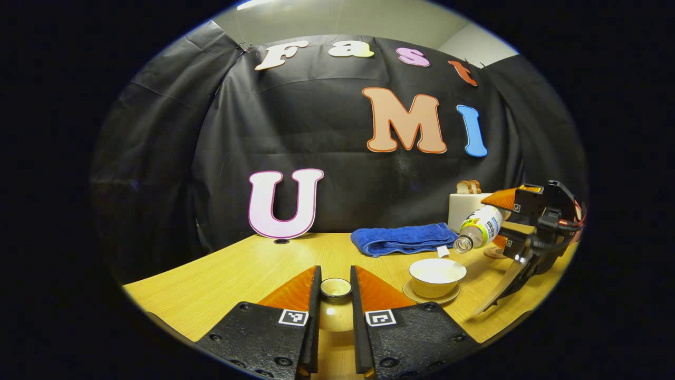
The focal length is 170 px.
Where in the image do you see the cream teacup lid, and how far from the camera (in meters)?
(336,289), 0.123 meters

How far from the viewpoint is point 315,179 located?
683 millimetres

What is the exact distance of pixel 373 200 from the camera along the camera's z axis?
685mm

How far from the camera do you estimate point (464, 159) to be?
0.64 metres

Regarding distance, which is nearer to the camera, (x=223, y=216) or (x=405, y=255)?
(x=405, y=255)

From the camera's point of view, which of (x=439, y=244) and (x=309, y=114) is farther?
(x=309, y=114)

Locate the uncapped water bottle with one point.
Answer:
(479,227)

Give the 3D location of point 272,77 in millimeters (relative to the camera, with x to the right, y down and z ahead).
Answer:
(-331, -678, 631)

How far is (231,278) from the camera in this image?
250 millimetres

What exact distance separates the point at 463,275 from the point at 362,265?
0.819 feet

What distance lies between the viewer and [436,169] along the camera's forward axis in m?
0.65

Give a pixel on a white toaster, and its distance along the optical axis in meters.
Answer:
(463, 207), 0.513 meters

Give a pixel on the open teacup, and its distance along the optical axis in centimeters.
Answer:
[437,274], 19.6 centimeters

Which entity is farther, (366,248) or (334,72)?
(334,72)

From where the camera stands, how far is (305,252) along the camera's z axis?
465 mm

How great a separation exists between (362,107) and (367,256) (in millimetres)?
634

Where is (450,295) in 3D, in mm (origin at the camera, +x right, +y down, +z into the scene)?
(172, 177, 167)

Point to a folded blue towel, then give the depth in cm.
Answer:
(403, 238), 46.9 cm

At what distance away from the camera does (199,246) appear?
548mm

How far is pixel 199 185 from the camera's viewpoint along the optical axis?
0.55 m

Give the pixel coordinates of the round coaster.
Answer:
[493, 254]

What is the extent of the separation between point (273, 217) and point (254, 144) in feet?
1.26

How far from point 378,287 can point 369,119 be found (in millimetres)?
684
